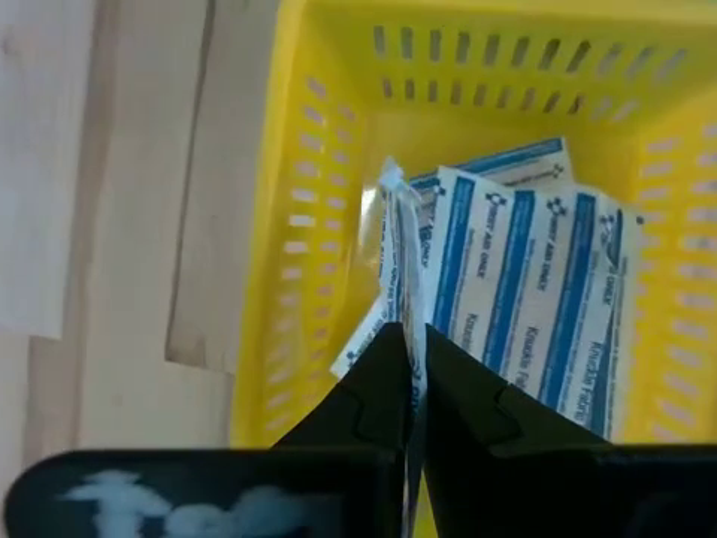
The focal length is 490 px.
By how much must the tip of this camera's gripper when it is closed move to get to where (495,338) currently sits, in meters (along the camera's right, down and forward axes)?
(0.027, 0.003, 0.035)

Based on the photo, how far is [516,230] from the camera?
0.140 m

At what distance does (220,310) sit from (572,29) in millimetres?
140

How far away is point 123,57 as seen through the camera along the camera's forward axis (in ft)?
0.588

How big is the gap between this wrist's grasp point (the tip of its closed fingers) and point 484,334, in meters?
0.043

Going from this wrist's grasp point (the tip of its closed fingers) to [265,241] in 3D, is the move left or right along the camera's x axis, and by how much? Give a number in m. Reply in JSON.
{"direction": "left", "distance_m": 0.035}

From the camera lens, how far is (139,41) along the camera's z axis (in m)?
0.178

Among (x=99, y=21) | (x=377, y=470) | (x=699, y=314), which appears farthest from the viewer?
(x=99, y=21)

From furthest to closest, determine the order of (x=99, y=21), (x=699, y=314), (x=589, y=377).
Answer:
1. (x=99, y=21)
2. (x=589, y=377)
3. (x=699, y=314)

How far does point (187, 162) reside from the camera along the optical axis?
0.178 m

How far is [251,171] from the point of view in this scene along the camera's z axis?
174 mm

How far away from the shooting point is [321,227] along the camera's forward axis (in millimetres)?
143

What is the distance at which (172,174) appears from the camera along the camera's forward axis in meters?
0.179

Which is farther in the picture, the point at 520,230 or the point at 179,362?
the point at 179,362

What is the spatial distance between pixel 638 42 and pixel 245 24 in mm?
127

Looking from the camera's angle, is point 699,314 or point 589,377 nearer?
point 699,314

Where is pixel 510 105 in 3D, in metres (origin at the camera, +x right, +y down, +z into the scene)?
(0.046, -0.050, 0.146)

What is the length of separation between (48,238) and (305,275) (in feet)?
0.384

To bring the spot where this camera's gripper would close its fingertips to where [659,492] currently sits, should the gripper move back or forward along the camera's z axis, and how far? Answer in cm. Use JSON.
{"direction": "back", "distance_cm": 7.4}

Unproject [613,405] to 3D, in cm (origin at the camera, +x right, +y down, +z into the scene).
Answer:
(7.3, 3.9, 13.6)

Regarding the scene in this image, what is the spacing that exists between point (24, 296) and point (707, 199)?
230 millimetres

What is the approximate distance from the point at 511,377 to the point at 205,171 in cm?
12.6

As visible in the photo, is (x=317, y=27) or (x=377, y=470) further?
(x=317, y=27)

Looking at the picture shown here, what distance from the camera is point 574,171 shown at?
0.501 ft

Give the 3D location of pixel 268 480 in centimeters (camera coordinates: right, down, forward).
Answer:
(-0.6, 1.5, 3.5)

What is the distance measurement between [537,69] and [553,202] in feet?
0.118

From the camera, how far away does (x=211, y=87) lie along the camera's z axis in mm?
175
